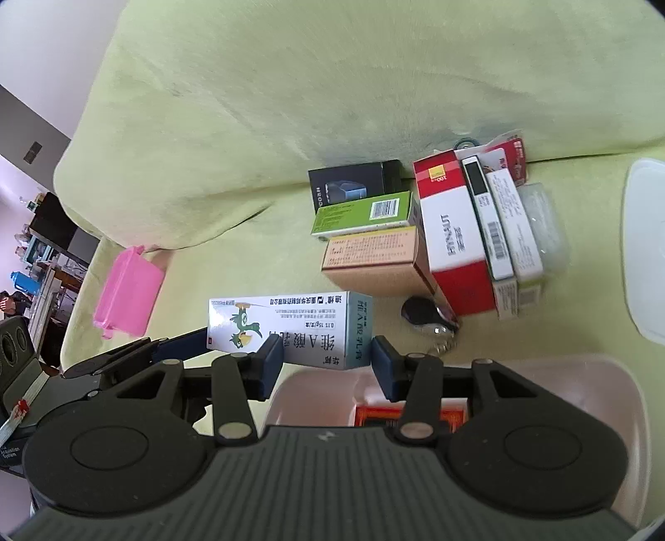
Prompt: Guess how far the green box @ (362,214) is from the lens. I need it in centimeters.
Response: 33.1 cm.

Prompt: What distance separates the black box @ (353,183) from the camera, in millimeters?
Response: 388 mm.

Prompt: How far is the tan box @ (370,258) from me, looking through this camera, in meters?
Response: 0.305 m.

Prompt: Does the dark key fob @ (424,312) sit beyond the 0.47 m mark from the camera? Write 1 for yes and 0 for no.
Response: 0

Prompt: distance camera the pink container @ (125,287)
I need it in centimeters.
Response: 68.2 cm.

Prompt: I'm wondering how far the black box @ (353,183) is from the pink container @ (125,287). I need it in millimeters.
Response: 644 mm.

